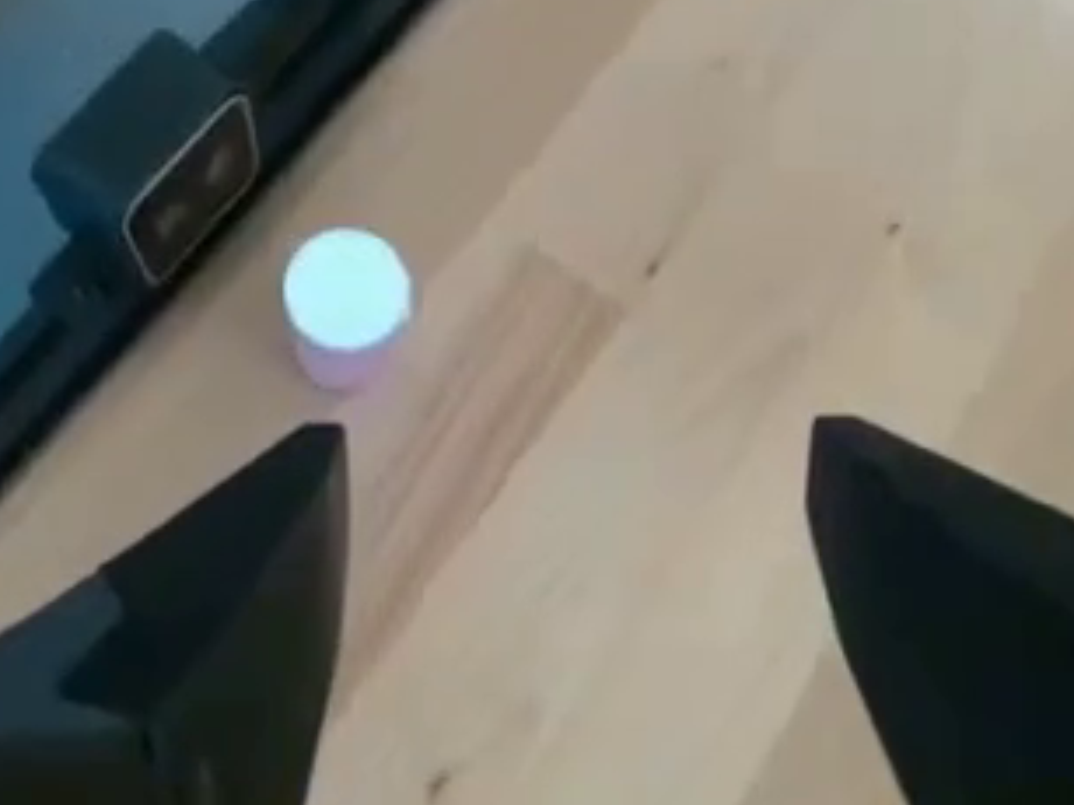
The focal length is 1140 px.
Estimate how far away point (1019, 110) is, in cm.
35.3
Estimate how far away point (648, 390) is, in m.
0.310
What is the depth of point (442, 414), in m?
0.301
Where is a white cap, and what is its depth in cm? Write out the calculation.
Pixel: (351, 299)
Edge pixels: (288, 309), (411, 309)
Apparent size = 411 - 288 = 123 px
Physical size ~ 2.6 cm
Distance = focal length * physical size / apparent size = 1140 * 2.6 / 123 = 24.1 cm
